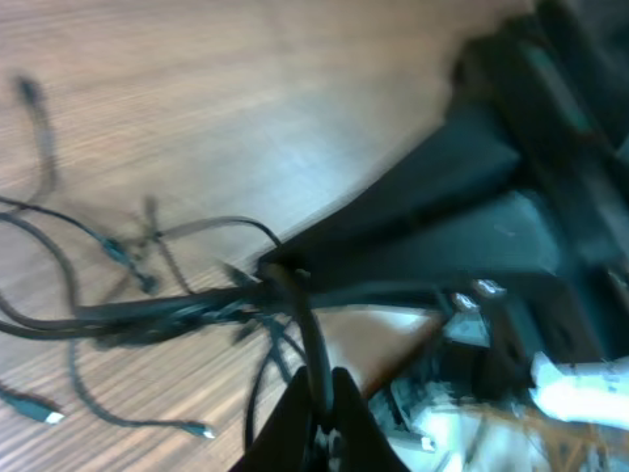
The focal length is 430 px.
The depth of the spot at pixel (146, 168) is 373 mm.
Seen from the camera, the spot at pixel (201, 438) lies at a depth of 389 mm.
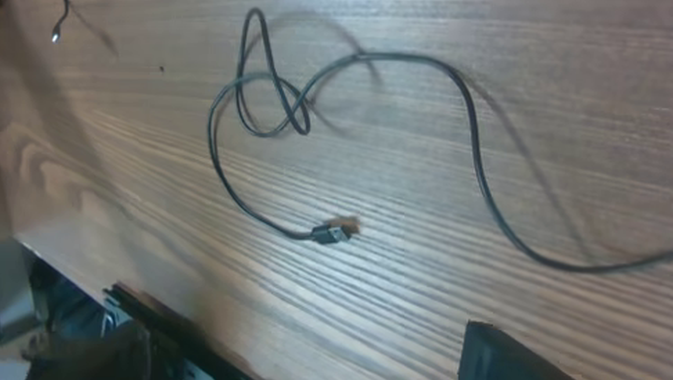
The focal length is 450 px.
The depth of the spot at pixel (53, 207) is 651 mm.
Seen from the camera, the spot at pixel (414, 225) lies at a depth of 284 mm.
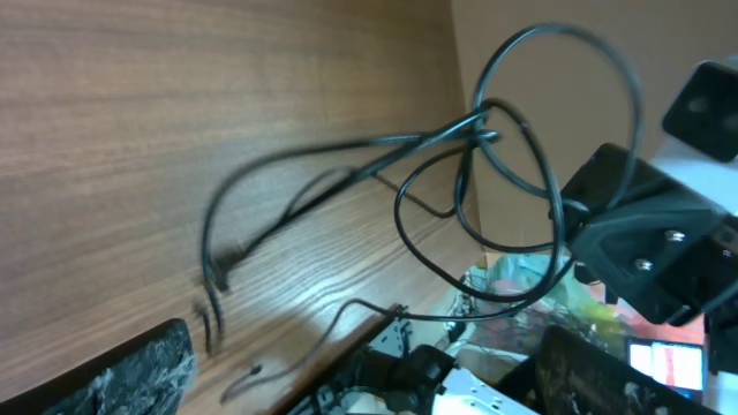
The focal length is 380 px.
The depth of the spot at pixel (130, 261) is 357 mm.
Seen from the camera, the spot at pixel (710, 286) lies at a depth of 195 mm.
